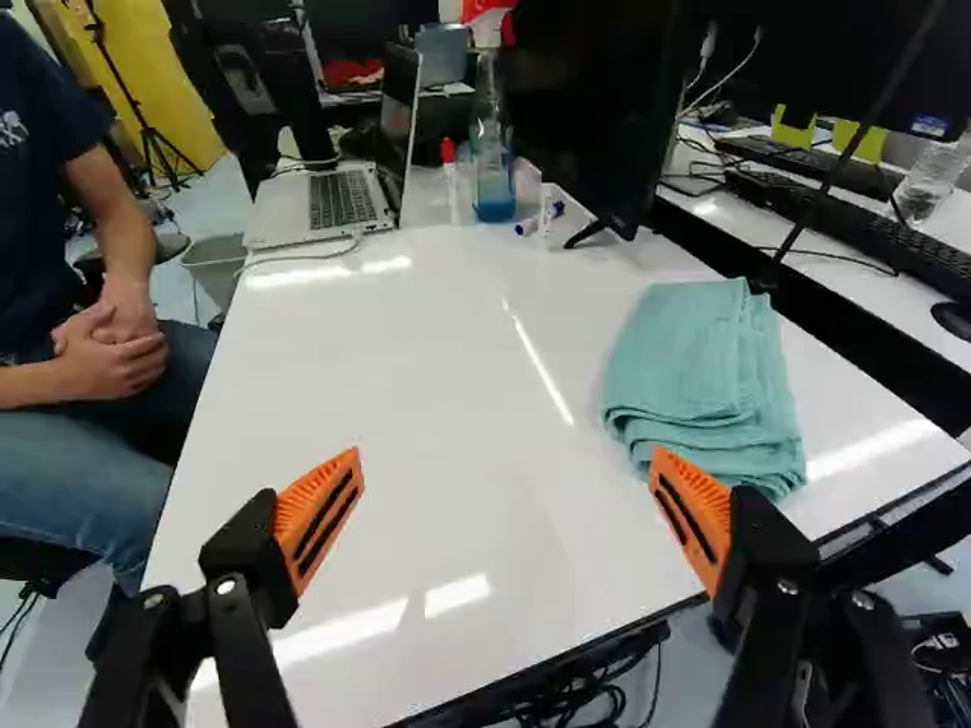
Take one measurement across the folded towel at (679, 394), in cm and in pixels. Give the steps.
True size ≈ 14.6 cm
Endpoints: (600, 400), (789, 387)
Size in pixels = √((789 − 600)² + (400 − 387)²) = 189 px
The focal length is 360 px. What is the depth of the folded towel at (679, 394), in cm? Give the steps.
Distance from the camera = focal length × true size ÷ size in pixels = 360 × 14.6 ÷ 189 = 27.8 cm
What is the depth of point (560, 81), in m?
0.511
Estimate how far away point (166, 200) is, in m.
2.932
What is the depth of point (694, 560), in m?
0.140
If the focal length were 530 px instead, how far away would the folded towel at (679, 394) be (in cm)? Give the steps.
Distance from the camera = focal length × true size ÷ size in pixels = 530 × 14.6 ÷ 189 = 40.9 cm
